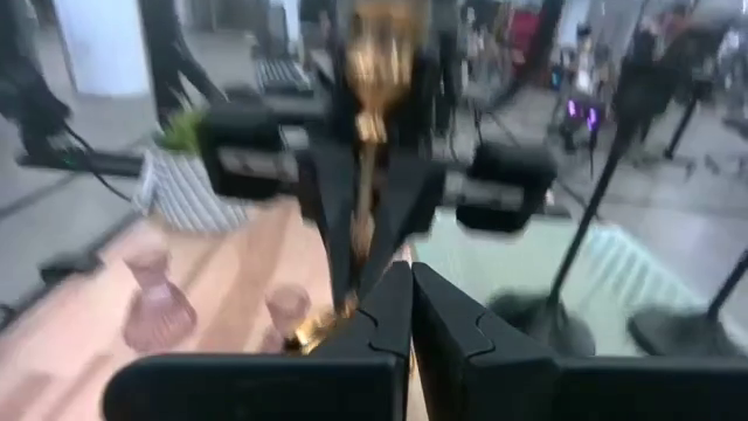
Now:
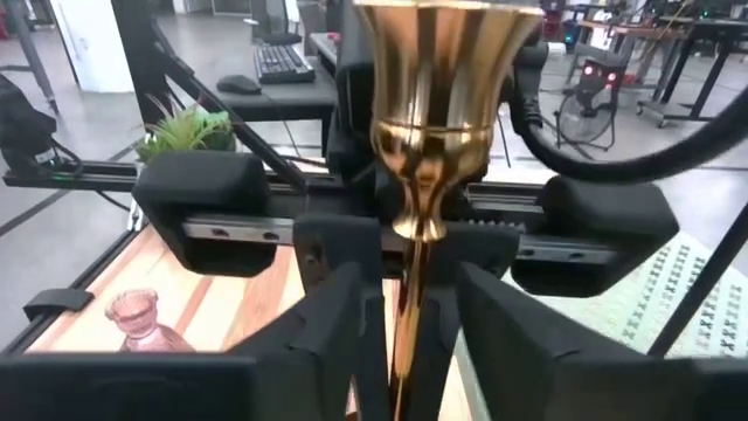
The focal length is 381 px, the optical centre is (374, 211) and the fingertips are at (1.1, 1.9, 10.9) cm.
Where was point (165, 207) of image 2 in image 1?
[210, 142]
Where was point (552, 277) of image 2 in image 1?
[482, 216]
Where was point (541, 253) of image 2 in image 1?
[471, 198]
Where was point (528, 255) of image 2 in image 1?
[463, 200]
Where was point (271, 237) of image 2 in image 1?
[282, 174]
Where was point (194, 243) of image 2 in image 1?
[226, 176]
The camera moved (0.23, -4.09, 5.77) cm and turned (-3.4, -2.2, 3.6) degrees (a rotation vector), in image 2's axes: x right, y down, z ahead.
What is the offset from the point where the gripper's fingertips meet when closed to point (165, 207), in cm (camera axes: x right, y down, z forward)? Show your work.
Match in image 1: (210, 142)
Lens distortion: small
Corrected for the turn = (210, 142) rotated by (3.4, 2.2, -3.6) degrees = (221, 130)
Shift in y = 130 - 207 = -77 px
Pixels from centre = 130 - 211 = -81 px
Depth = (focal length · move down - pixels from centre · move ahead) / shift = (381 · (-4.09) - (-81) · 5.77) / (-77) = (-1558.29 - (-467.37)) / (-77) = -1090.92 / (-77) = 14.2 cm
Right of the camera = (x - centre x) · depth / focal length = (165 - 374) · 14.2 / 381 = -7.8 cm
Down from the camera = (y - centre y) · depth / focal length = (207 - 211) · 14.2 / 381 = -0.1 cm
From the fingertips = (right, down, depth) - fingertips = (-7.8, -0.1, 14.2) - (1.1, 1.9, 10.9) = (-8.9, -2.0, 3.3) cm
Would the fingertips close on that exact spot? no
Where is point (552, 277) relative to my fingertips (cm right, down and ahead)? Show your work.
Match in image 1: (482, 216)
Lens distortion: small
Corrected for the turn = (482, 216) rotated by (3.4, 2.2, -3.6) degrees = (498, 186)
Shift in y = 186 - 277 = -91 px
Pixels from centre = 186 - 211 = -25 px
Depth = (focal length · move down - pixels from centre · move ahead) / shift = (381 · (-4.09) - (-25) · 5.77) / (-91) = (-1558.29 - (-144.25)) / (-91) = -1414.04 / (-91) = 15.5 cm
Right of the camera = (x - centre x) · depth / focal length = (552 - 374) · 15.5 / 381 = 7.2 cm
Down from the camera = (y - centre y) · depth / focal length = (277 - 211) · 15.5 / 381 = 2.7 cm
From the fingertips = (right, down, depth) - fingertips = (7.2, 2.7, 15.5) - (1.1, 1.9, 10.9) = (6.1, 0.8, 4.6) cm
Would the fingertips close on that exact spot? no
